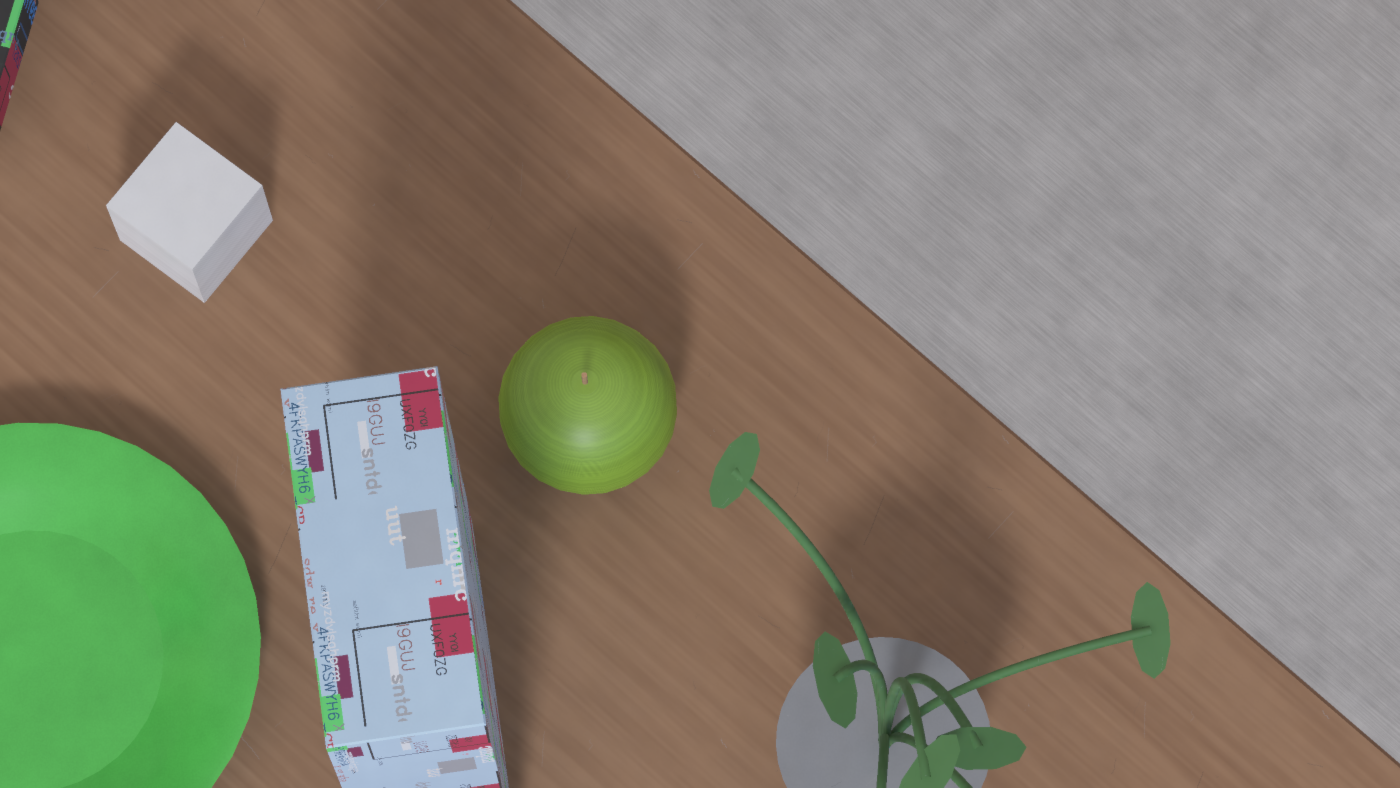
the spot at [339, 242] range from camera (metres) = 2.2
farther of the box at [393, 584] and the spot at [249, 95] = spot at [249, 95]
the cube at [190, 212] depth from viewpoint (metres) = 2.1
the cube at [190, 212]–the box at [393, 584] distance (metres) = 0.3
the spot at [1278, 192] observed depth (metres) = 3.0
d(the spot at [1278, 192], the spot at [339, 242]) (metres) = 0.9
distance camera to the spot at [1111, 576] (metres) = 2.1
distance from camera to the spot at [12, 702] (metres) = 2.1
